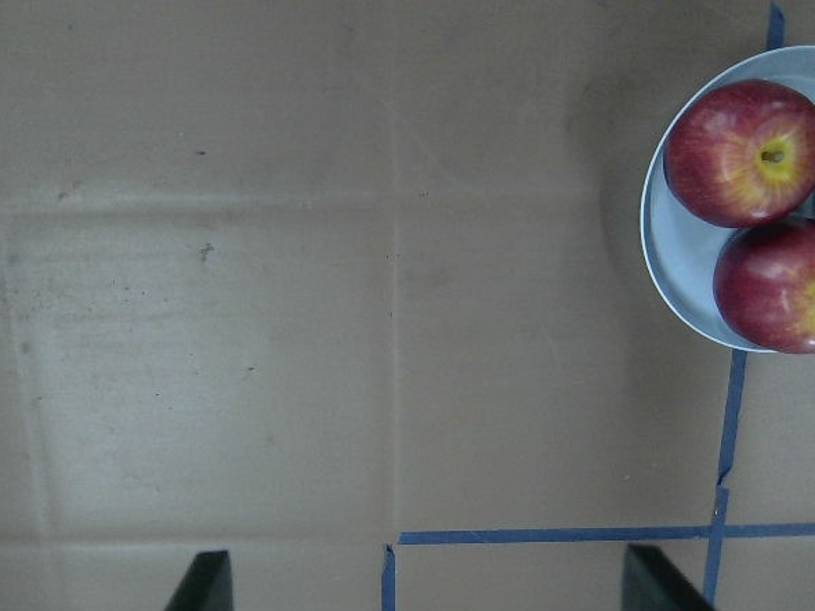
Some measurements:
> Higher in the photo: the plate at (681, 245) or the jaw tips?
the plate at (681, 245)
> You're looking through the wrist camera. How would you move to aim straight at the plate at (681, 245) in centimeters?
18.2 cm to the right, 9.0 cm up
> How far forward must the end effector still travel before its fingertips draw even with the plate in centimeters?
25.5 cm
